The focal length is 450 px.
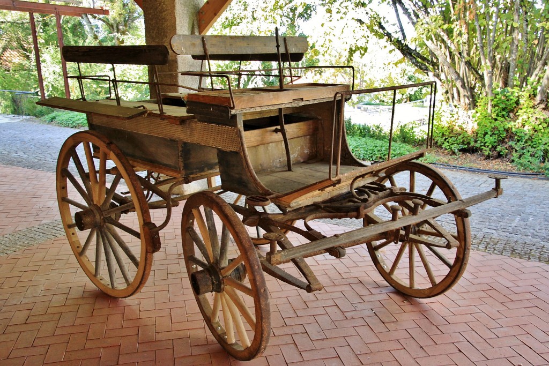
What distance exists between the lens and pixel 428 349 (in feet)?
8.96

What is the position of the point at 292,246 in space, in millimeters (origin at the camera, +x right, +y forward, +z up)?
(95, 2385, -337)

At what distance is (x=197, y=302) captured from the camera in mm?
2768

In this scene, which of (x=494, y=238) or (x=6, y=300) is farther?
(x=494, y=238)

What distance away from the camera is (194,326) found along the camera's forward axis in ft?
9.84

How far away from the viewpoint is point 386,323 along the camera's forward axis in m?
3.00

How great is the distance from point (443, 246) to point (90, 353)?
2.27 meters

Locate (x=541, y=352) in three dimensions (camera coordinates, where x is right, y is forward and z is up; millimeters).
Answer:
(1584, 2680, -1006)

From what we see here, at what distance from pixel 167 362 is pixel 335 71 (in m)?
8.86

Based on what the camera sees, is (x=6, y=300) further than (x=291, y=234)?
No

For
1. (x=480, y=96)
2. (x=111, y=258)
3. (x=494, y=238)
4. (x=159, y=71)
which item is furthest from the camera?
(x=480, y=96)

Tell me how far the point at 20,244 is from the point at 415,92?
1397 centimetres

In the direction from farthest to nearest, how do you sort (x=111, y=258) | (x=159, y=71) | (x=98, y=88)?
(x=98, y=88)
(x=159, y=71)
(x=111, y=258)

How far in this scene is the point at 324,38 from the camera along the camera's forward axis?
8.98 meters

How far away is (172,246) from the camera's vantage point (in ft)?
13.9

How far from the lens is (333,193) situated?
8.74ft

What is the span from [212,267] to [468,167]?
5874 mm

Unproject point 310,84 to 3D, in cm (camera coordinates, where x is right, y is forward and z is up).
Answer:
(24, 306, 66)

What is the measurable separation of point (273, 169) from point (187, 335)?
47.4 inches

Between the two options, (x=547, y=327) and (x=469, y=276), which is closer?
(x=547, y=327)

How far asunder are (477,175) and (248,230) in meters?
4.06

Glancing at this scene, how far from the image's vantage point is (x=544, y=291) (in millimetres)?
3375

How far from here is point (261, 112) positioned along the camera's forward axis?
2854mm
